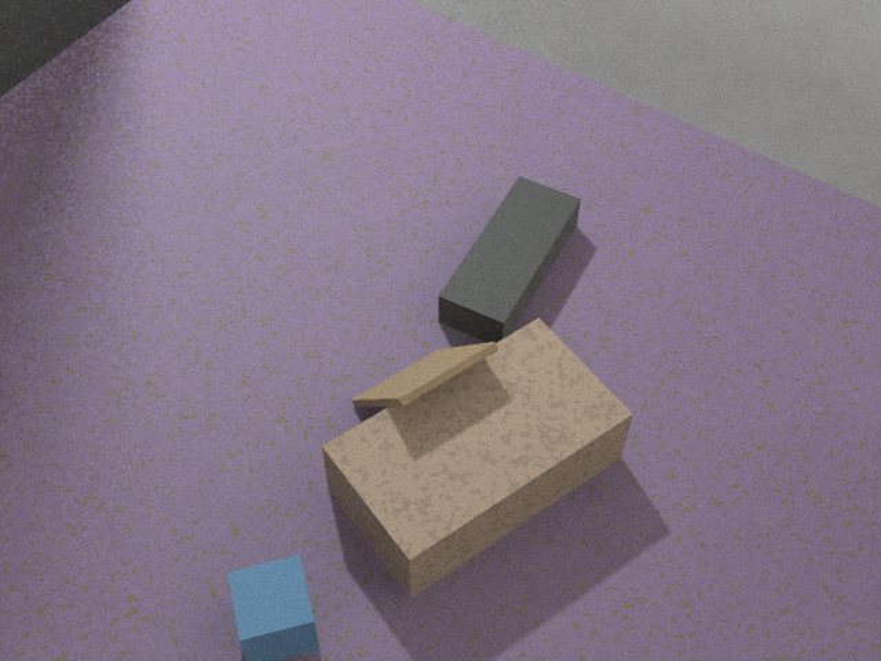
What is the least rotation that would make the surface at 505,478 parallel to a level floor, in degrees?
0°
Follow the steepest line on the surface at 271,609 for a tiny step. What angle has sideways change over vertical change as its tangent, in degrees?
90°
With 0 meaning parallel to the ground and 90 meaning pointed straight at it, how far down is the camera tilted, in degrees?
53°
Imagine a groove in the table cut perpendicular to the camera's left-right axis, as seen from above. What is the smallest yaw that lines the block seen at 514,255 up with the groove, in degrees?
27°
